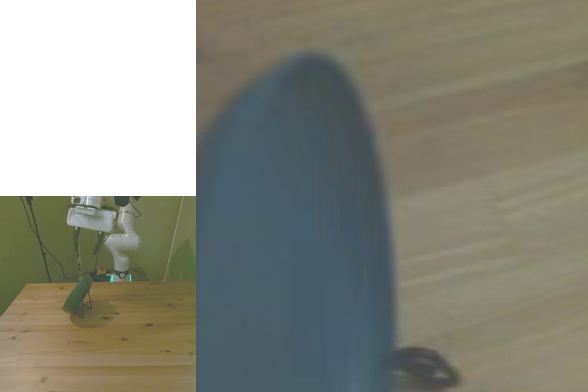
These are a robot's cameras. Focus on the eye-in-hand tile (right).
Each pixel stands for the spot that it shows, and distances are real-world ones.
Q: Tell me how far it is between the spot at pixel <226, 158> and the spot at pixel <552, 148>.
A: 27 centimetres
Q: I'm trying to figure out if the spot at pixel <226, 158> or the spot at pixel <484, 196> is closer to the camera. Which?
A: the spot at pixel <226, 158>
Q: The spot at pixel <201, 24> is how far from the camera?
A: 49 centimetres
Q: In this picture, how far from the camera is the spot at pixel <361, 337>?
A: 39 centimetres
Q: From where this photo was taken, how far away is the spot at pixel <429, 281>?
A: 46 centimetres
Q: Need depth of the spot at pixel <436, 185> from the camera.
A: 48 centimetres
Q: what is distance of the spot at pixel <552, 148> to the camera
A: 50 centimetres
